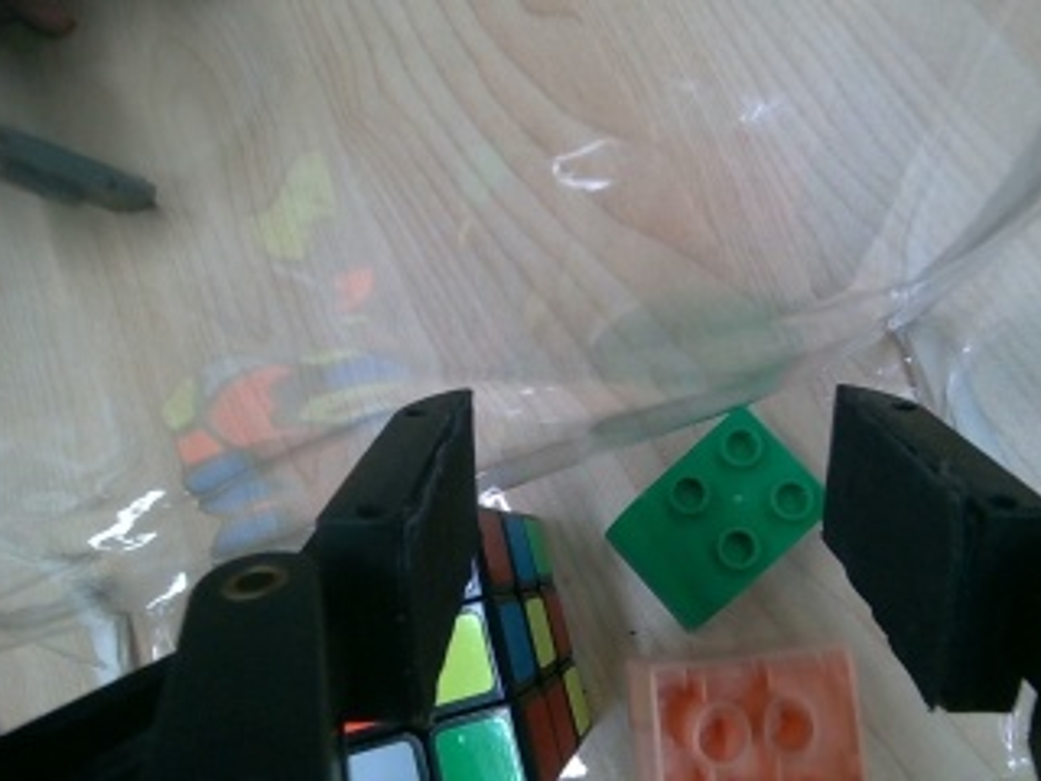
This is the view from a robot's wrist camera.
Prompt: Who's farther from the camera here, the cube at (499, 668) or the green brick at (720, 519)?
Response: The green brick, it's more distant.

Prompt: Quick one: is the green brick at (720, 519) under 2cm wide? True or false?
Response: false

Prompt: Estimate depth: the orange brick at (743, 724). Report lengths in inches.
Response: 5.9in.

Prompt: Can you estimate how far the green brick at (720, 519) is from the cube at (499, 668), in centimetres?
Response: Roughly 6.1cm in a straight line.

